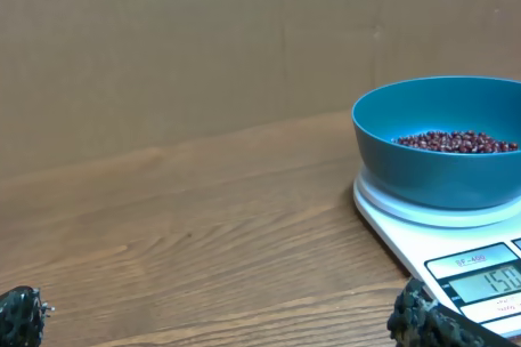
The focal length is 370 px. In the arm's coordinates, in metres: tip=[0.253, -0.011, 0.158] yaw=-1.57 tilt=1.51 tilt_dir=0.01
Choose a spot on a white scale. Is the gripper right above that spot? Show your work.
White scale: pixel (496, 259)
Spot straight below the gripper: below the image
Gap right in the image: about 0.187 m
Gap up in the image: about 0.144 m
Image right, in the arm's axes = (cos(yaw), sin(yaw)) = (cos(-1.57), sin(-1.57)) = (0.001, -1.000)
Image up, in the arm's axes = (-sin(yaw), cos(yaw)) = (1.000, 0.001)
Move = gap right * image right + gap up * image up = 0.187 * (0.001, -1.000) + 0.144 * (1.000, 0.001) = (0.144, -0.187) m
Target = tip + move = (0.253, -0.011) + (0.144, -0.187) = (0.397, -0.198) m
Distance to move = sqrt(0.144^2 + (-0.187)^2) = 0.236 m
Lined up (within 0.02 m)? 0.236 >= 0.02, so no
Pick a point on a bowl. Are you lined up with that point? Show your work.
Bowl: pixel (511, 109)
Spot straight below the gripper: below the image
Gap right in the image: about 0.264 m
Gap up in the image: about 0.267 m
Image right, in the arm's axes = (cos(yaw), sin(yaw)) = (cos(-1.57), sin(-1.57)) = (0.001, -1.000)
Image up, in the arm's axes = (-sin(yaw), cos(yaw)) = (1.000, 0.001)
Move = gap right * image right + gap up * image up = 0.264 * (0.001, -1.000) + 0.267 * (1.000, 0.001) = (0.267, -0.264) m
Target = tip + move = (0.253, -0.011) + (0.267, -0.264) = (0.520, -0.275) m
Distance to move = sqrt(0.267^2 + (-0.264)^2) = 0.375 m
Lined up (within 0.02 m)? 0.375 >= 0.02, so no
